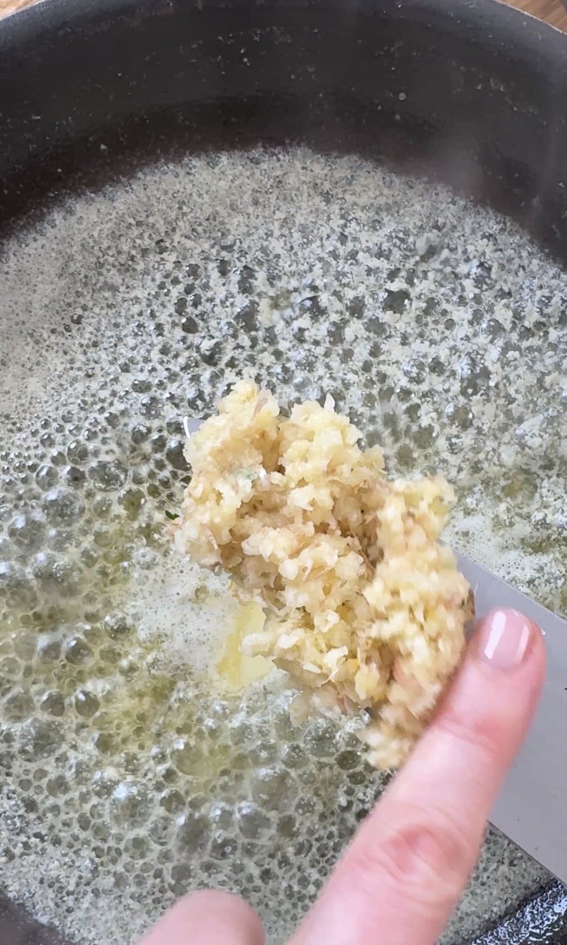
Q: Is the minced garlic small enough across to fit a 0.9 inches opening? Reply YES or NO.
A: NO
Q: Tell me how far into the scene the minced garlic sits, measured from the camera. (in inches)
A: 8.0
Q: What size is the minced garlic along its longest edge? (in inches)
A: 2.5
